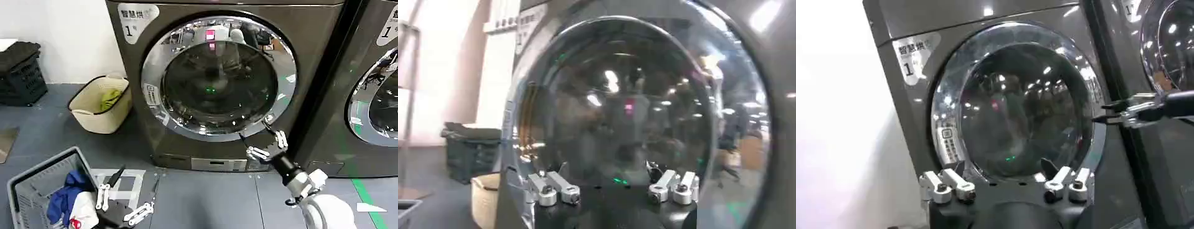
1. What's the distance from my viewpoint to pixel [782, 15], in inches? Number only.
10.0
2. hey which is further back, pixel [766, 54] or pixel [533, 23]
pixel [533, 23]
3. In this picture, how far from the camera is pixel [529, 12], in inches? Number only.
19.2
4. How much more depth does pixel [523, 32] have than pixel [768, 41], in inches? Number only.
9.0
